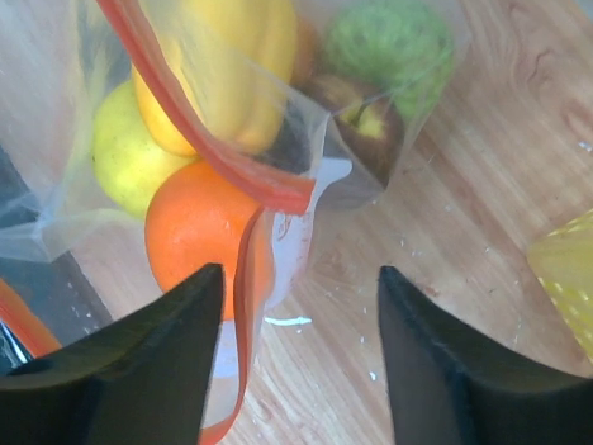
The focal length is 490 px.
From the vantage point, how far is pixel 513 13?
0.339 meters

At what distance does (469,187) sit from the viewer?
1.121 ft

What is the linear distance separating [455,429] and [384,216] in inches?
11.40

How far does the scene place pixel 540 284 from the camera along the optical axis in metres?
0.332

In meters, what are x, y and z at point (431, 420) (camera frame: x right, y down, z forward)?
(0.022, 0.033, 0.080)

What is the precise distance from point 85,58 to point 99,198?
113 mm

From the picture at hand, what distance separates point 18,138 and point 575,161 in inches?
16.65

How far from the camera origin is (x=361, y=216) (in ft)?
1.162

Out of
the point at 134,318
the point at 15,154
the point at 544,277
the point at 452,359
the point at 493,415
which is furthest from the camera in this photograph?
the point at 15,154

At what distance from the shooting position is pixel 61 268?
0.392m

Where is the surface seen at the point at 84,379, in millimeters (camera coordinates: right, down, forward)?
(-28, 21, 67)

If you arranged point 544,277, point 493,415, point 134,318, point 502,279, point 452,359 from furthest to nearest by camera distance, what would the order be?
1. point 502,279
2. point 544,277
3. point 134,318
4. point 452,359
5. point 493,415

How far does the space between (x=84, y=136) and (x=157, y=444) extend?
349 mm

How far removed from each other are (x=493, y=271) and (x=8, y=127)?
1.283ft

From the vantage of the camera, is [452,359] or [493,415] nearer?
[493,415]

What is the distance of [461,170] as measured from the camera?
34.3cm

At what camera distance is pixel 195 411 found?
0.388 feet

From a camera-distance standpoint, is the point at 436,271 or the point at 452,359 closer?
the point at 452,359

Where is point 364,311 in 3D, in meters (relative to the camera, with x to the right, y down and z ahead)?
(0.049, 0.063, 0.352)

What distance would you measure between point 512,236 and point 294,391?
7.48 inches

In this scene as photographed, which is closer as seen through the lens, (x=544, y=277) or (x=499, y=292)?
(x=544, y=277)

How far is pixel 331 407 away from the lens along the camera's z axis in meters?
0.354

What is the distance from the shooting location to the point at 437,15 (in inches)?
13.54
